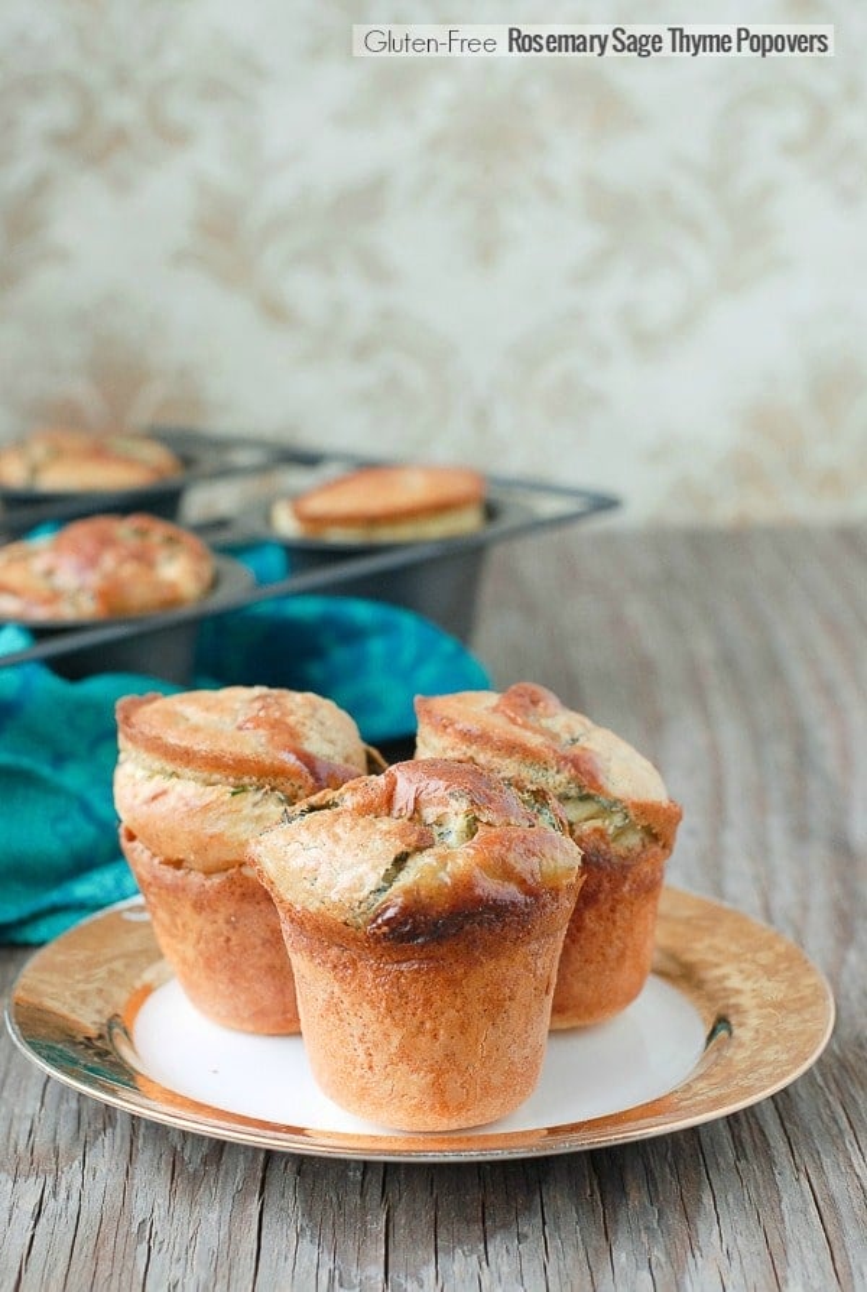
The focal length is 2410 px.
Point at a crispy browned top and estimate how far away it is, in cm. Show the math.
Location: (419, 854)
Opposite edges: (252, 857), (578, 851)
Size in pixels = sqrt((578 - 252)^2 + (857 - 851)^2) = 326 px
True size: about 7.8 cm
Distance from the camera = focal length * true size / size in pixels = 2410 * 7.8 / 326 = 57.7 cm
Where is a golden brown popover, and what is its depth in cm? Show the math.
Location: (422, 940)
Opposite edges: (413, 763), (434, 1127)
Size in pixels = sqrt((434 - 413)^2 + (1127 - 763)^2) = 365 px
True size: about 8.8 cm
Distance from the camera = focal length * true size / size in pixels = 2410 * 8.8 / 365 = 58.1 cm
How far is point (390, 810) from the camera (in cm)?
58.5
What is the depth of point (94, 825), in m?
0.815
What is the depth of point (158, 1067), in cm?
63.2
